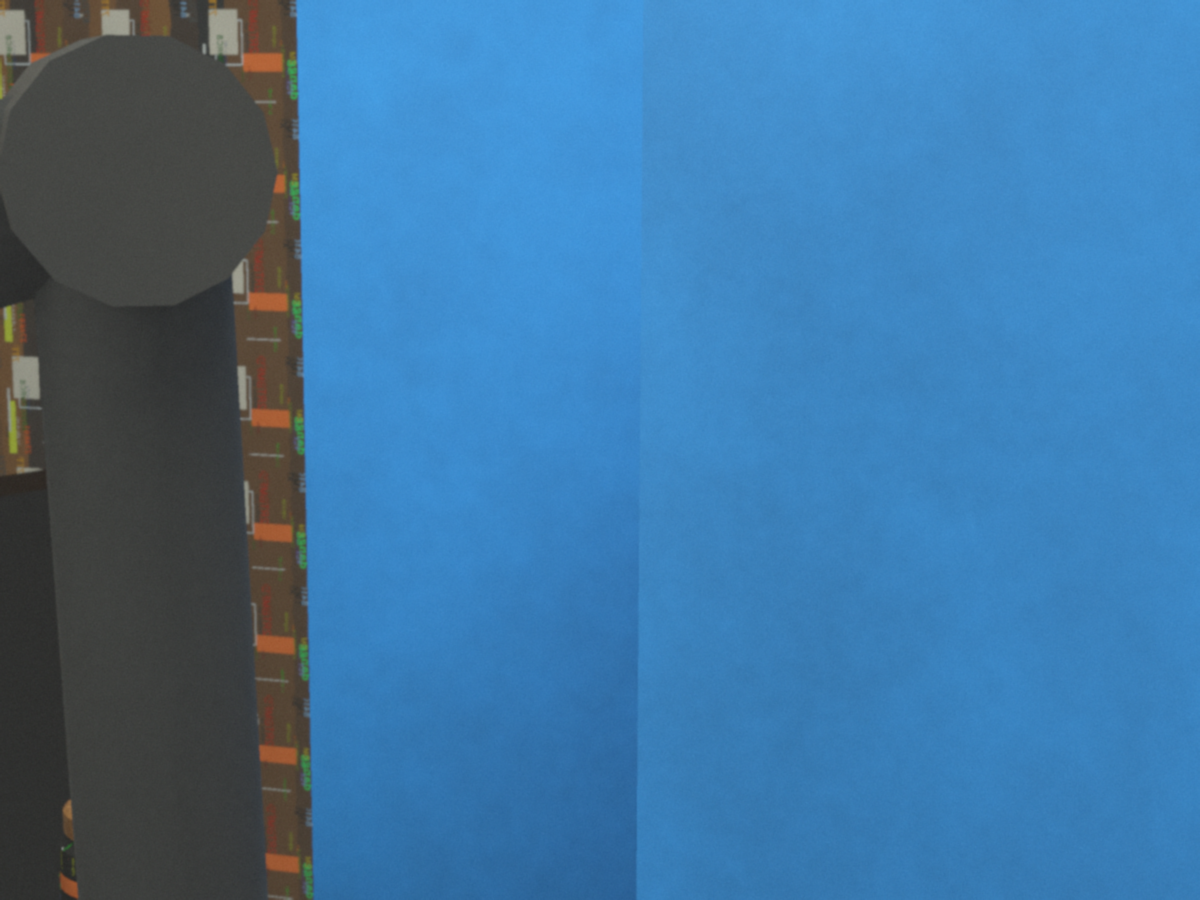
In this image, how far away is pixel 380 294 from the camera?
1.108 metres

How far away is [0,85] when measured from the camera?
3.535 m

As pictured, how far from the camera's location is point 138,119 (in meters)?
0.476

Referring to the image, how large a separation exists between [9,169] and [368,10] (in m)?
0.637

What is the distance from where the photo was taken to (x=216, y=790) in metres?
0.518

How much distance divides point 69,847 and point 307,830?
251.7 centimetres

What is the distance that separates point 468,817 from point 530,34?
1.353 ft

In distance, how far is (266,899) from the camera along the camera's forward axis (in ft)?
1.780

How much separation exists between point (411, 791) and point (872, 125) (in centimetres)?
60.1

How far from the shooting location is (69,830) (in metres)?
1.128

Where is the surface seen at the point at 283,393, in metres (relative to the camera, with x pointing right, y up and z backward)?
(-0.515, 0.092, -3.482)

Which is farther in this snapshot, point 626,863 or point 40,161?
point 626,863

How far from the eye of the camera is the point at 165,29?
343.6cm

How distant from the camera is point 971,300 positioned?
64.4 centimetres

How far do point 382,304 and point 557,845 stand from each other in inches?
11.80

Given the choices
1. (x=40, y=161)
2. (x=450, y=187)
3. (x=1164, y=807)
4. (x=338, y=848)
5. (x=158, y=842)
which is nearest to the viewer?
(x=40, y=161)

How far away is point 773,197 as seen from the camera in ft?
2.206

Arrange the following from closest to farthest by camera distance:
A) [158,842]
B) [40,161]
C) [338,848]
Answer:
[40,161], [158,842], [338,848]

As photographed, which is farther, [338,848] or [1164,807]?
[338,848]

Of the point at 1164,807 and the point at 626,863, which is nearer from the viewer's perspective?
the point at 1164,807

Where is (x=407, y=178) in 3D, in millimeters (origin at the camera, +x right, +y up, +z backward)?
(-98, 139, -1094)

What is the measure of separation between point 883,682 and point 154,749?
25.7cm

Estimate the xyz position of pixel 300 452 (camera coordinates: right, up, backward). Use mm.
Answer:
(-488, -4, -3490)
